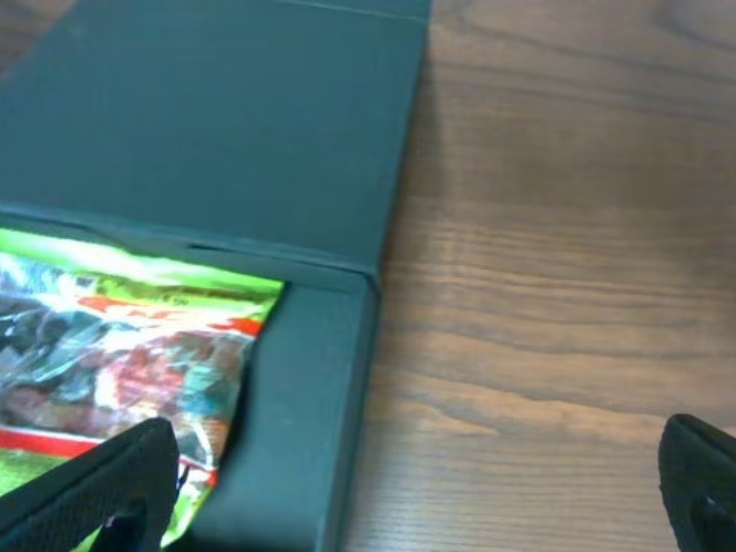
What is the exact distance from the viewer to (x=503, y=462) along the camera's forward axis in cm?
26.2

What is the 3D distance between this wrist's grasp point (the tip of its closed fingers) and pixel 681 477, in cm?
4.7

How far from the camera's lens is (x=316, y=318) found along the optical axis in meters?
0.277

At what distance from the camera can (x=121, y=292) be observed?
10.09 inches

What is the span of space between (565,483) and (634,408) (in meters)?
0.056

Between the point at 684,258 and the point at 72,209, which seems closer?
the point at 72,209

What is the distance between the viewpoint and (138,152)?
232mm

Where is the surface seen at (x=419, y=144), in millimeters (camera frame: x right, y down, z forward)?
(31, -77, 289)

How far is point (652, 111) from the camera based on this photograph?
28.1 cm

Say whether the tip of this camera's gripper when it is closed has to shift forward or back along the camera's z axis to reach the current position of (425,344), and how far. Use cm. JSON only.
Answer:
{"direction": "forward", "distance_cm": 17.9}

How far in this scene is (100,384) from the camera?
0.260m

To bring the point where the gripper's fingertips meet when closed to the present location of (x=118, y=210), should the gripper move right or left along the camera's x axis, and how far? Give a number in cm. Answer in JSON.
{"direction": "left", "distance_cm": 11.1}

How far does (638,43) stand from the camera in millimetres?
287

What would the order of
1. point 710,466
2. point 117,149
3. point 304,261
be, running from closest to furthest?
point 710,466, point 304,261, point 117,149

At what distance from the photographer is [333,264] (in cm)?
20.2

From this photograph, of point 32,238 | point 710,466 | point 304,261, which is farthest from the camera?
point 32,238

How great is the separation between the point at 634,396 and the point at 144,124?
286 millimetres

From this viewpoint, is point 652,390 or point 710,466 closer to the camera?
point 710,466

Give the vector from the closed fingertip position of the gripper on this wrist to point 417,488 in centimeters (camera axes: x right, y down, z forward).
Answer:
(1.9, 7.9, 16.9)

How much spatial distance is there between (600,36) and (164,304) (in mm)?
293

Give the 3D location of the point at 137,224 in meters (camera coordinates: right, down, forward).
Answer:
(-0.094, -0.021, 0.211)

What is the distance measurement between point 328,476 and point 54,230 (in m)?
0.175

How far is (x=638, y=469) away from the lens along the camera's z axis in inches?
10.04

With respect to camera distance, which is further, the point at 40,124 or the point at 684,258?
the point at 684,258

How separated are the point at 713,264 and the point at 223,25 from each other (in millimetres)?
312

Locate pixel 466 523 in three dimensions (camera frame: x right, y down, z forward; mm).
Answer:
(53, 131, 259)

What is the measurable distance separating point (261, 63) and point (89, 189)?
0.111 metres
